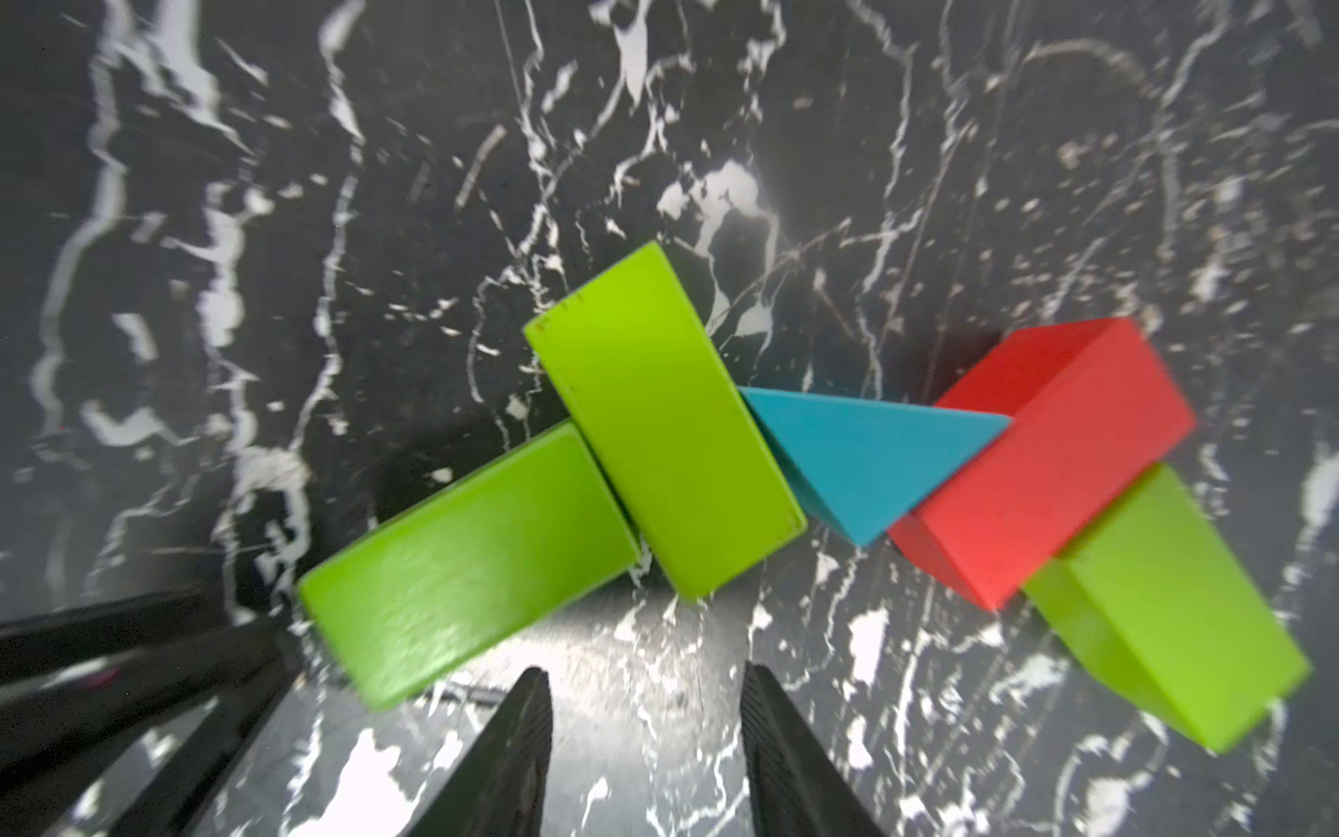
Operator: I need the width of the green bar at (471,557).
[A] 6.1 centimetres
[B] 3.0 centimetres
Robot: B
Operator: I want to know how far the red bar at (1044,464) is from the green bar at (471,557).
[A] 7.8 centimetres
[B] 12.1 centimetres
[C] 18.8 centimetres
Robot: B
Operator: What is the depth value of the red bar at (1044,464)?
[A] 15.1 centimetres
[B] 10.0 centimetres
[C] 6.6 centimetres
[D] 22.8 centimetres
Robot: B
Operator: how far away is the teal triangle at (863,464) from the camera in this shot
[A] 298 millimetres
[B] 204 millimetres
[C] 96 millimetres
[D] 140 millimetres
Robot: C
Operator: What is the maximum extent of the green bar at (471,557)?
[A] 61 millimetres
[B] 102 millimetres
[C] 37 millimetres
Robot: A
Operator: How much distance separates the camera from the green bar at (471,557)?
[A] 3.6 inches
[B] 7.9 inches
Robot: A
